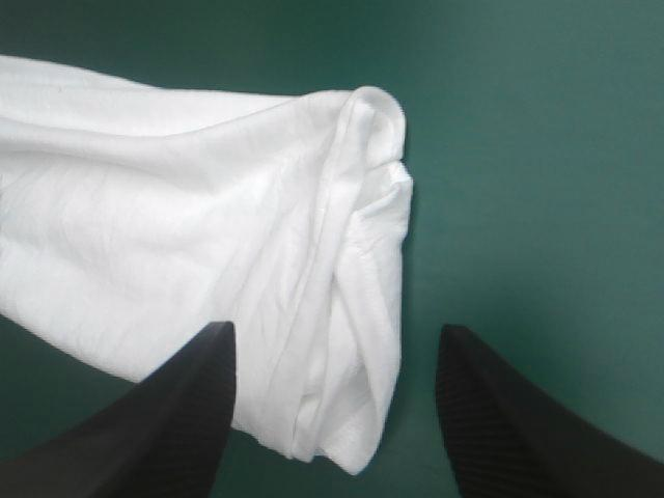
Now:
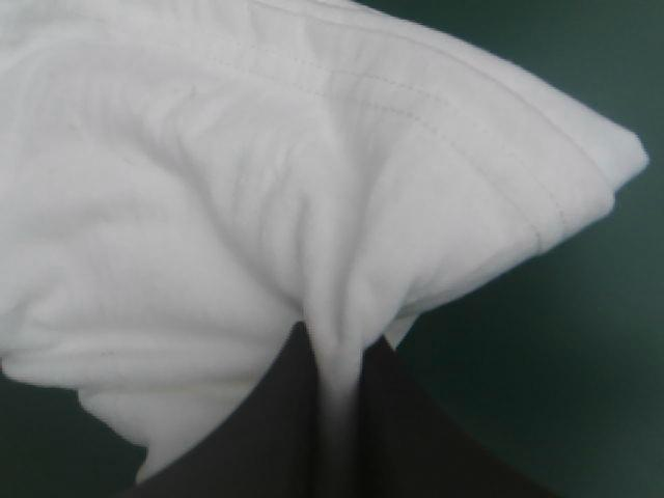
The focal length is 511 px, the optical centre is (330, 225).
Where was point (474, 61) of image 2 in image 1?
[133, 89]
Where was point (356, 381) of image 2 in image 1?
on the gripper
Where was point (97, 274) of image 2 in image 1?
out of view
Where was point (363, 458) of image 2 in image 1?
on the gripper
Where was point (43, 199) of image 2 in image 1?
out of view
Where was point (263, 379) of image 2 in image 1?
on the gripper
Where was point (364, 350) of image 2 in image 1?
on the gripper
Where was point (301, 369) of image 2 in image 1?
on the gripper
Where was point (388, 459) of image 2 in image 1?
on the gripper
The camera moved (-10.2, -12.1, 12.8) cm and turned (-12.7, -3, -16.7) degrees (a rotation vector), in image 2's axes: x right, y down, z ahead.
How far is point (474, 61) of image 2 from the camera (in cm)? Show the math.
Same point in image 1: (133, 89)
Lens distortion: small
Without the rotation = (133, 89) rotated by (12.7, 3, 16.7) degrees = (213, -91)
Shift in x = 213 - 474 = -261 px
Pixels from centre = 213 - 330 = -117 px
Depth = (focal length * move right - pixels from centre * move ahead) / shift = (511 * (-10.2) - (-117) * 12.8) / (-261) = (-5212.2 - (-1497.6)) / (-261) = -3714.6 / (-261) = 14.2 cm
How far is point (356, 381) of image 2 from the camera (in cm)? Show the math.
Same point in image 1: it moves with the camera, so can't triangulate
Depth ~ 9.7 cm
